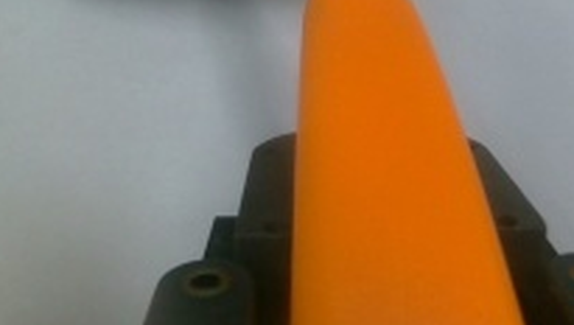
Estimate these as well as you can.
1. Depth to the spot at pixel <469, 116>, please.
19.4 cm
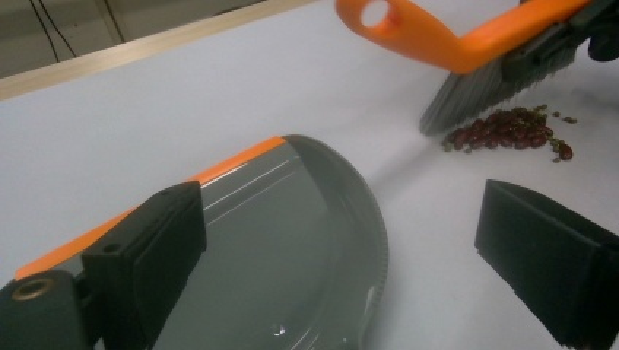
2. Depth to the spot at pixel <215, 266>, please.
17.5 cm
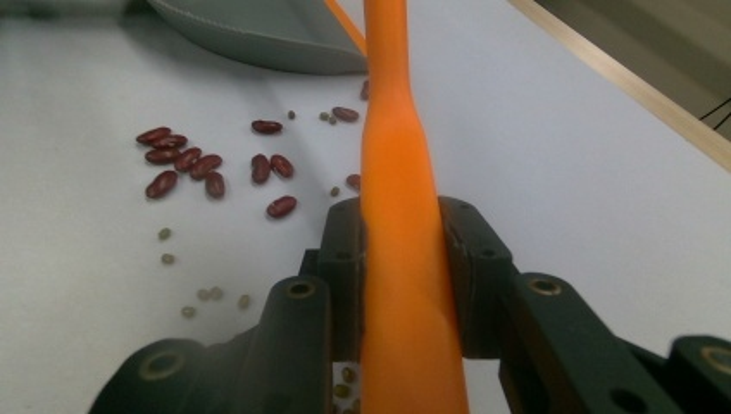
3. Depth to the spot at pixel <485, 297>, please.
7.3 cm
